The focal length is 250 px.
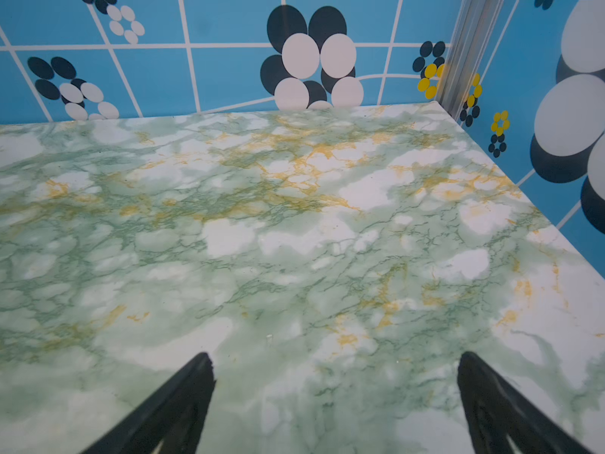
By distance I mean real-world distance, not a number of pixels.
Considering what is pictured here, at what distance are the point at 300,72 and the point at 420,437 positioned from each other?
413 mm

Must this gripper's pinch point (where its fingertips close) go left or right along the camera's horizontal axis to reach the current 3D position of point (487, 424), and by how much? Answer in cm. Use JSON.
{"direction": "right", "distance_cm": 4.8}

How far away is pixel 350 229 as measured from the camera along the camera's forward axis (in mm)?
234

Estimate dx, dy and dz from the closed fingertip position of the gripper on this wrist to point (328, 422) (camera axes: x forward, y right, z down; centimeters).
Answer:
(5.1, 0.6, 5.5)

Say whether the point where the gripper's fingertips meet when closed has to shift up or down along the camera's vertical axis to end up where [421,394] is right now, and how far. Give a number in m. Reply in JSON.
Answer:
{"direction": "down", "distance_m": 0.047}

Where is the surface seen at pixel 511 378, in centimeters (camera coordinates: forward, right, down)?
(15.1, 13.3, 9.0)

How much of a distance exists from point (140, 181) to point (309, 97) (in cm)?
26.3

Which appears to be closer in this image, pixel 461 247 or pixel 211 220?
pixel 461 247

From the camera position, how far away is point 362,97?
0.41 meters

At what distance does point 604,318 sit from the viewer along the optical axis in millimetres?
169

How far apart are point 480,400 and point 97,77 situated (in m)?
0.50

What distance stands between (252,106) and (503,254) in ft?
1.24

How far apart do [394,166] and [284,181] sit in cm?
13.1

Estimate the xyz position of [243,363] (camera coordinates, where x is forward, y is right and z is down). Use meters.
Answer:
(0.169, -0.036, 0.081)

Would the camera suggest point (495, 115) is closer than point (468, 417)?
No

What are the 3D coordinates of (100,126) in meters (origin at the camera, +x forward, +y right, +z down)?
(0.361, -0.262, -0.124)

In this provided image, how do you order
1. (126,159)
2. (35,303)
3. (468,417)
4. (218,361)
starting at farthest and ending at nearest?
(126,159) > (35,303) > (218,361) > (468,417)

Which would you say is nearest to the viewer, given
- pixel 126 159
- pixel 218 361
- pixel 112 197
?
pixel 218 361

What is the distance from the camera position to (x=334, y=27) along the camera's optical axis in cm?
34.7

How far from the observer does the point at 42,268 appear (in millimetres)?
221

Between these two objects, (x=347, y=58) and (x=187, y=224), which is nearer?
(x=187, y=224)

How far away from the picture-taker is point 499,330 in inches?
6.67

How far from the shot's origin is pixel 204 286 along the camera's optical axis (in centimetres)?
20.4

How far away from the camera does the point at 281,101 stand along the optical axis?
1.324 ft

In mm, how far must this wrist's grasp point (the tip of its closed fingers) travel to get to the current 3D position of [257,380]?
85

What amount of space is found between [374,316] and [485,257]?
0.12 meters

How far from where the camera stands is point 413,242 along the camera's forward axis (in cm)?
22.1
